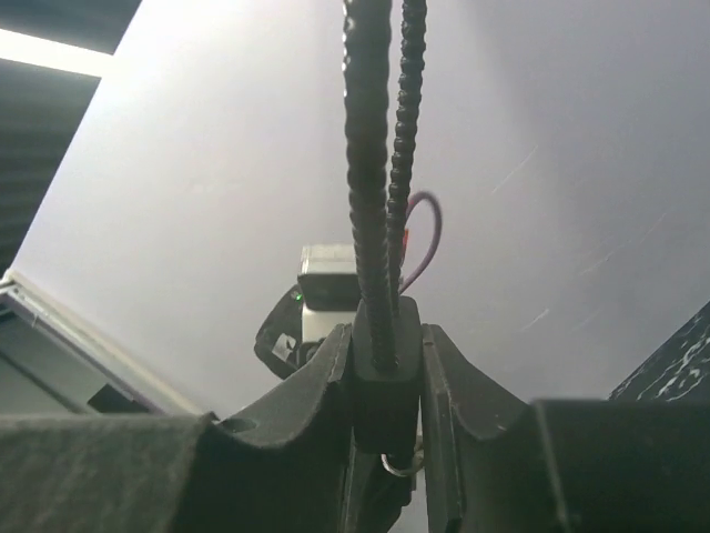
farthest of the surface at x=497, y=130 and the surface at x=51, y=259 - The surface at x=51, y=259.
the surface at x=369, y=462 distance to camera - 248 millimeters.
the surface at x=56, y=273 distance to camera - 943 millimeters.
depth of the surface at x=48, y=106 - 2425 millimeters.
